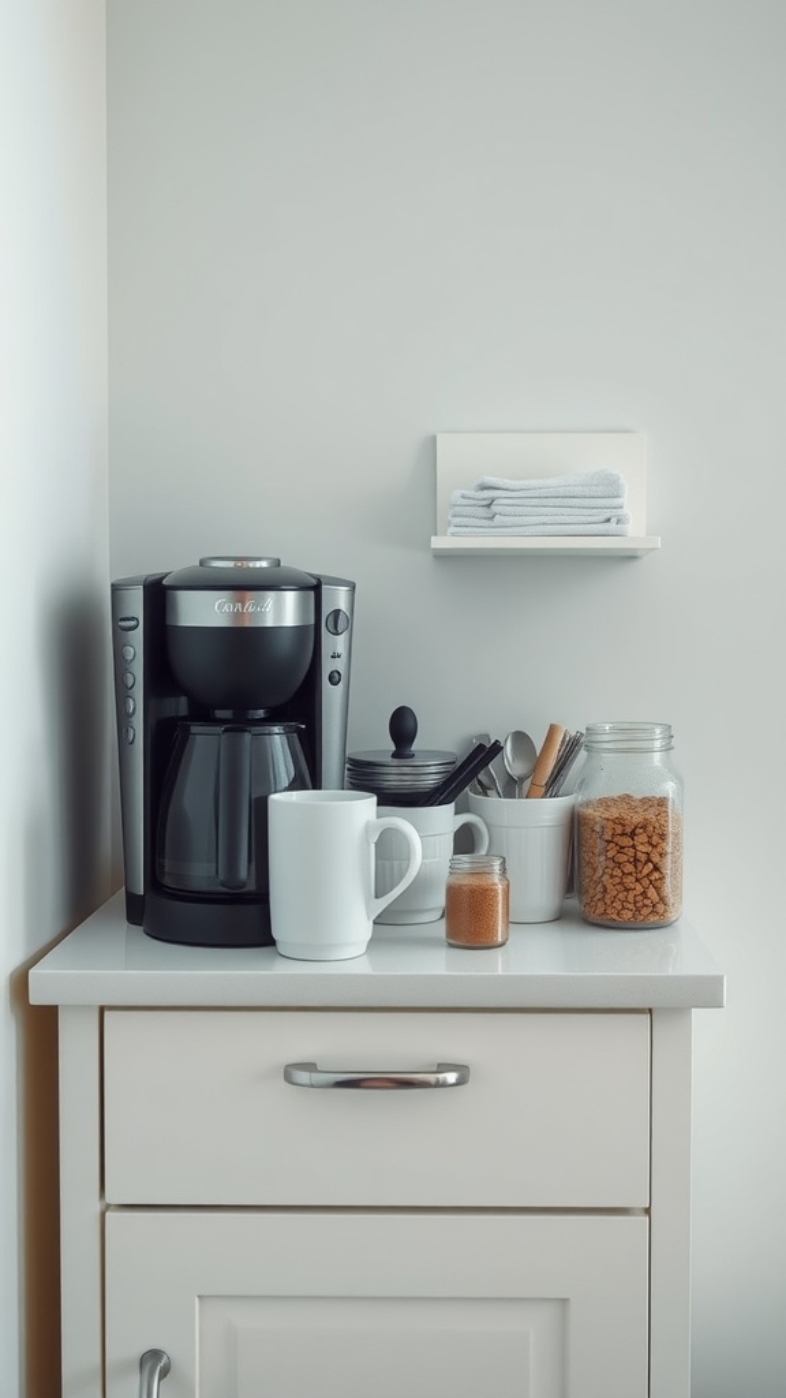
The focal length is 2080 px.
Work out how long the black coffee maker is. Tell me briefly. About 0.31 metres.
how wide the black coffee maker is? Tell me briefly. 0.19 metres wide.
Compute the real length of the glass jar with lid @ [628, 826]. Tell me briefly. I'd say 0.17 metres.
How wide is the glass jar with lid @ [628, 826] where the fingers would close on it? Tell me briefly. I'd estimate 0.09 metres.
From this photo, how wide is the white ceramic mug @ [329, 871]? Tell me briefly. That'd be about 0.11 metres.
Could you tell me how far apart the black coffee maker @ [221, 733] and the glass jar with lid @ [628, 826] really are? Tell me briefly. ~0.35 metres
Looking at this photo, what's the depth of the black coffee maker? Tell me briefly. Somewhere near 1.66 metres.
